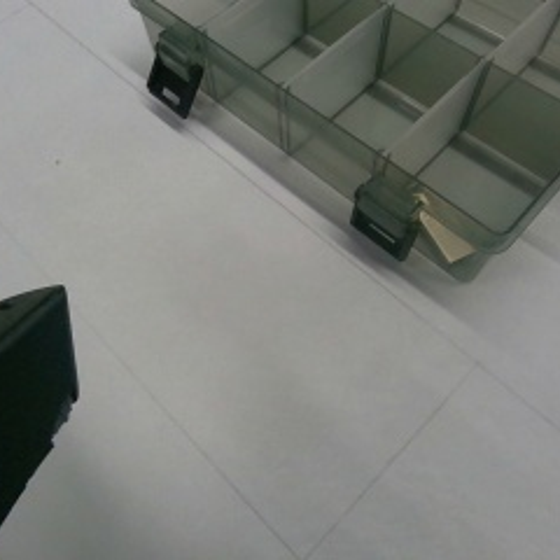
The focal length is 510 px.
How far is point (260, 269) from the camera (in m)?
0.21
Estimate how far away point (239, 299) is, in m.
0.20
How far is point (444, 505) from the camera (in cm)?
16.8
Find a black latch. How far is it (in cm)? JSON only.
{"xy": [388, 206], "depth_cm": 18.2}
